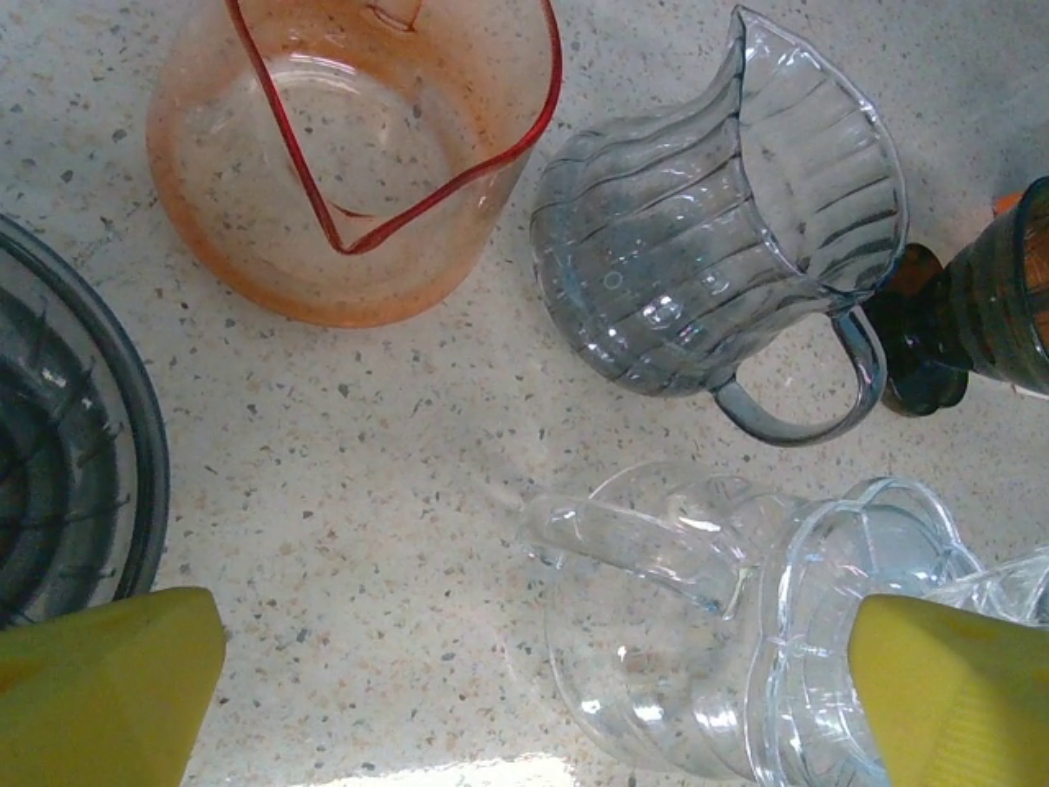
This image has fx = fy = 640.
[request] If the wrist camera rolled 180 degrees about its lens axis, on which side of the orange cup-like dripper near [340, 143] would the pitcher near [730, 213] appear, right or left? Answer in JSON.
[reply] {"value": "left"}
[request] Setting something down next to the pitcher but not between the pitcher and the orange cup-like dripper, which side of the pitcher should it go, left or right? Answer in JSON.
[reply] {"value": "right"}
